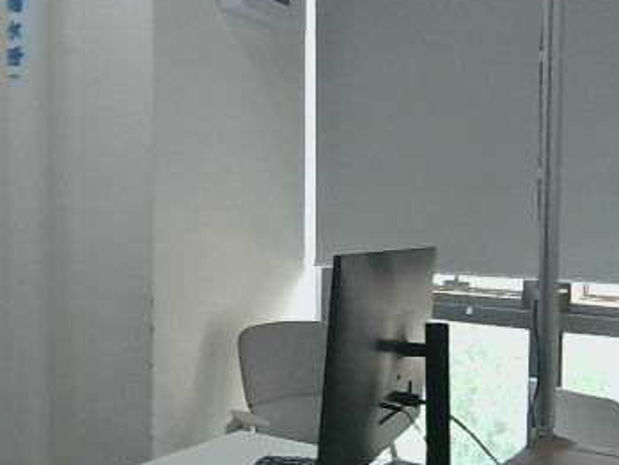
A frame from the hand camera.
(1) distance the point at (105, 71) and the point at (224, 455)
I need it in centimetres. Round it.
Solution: Around 116 centimetres, point to point.
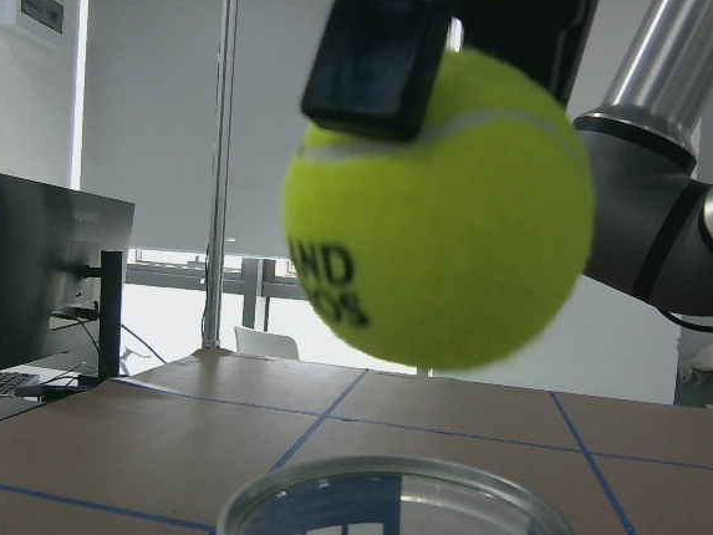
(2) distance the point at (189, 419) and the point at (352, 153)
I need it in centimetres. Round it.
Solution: Around 82 centimetres, point to point.
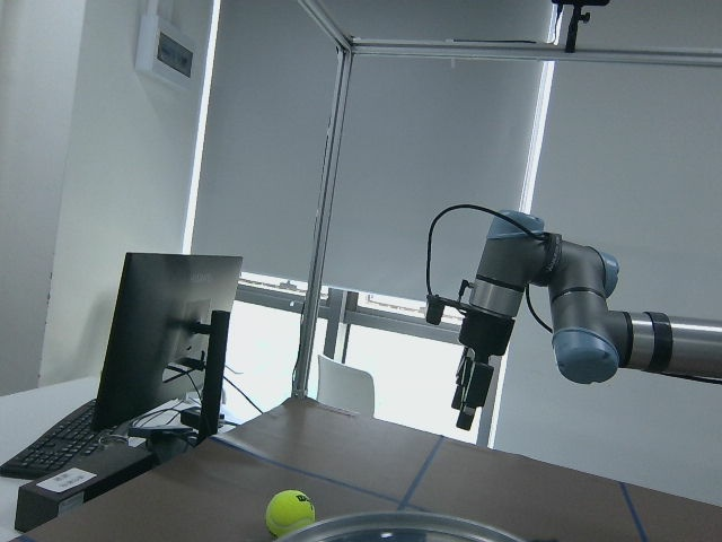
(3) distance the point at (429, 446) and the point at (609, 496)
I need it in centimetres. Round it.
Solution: Around 37 centimetres, point to point.
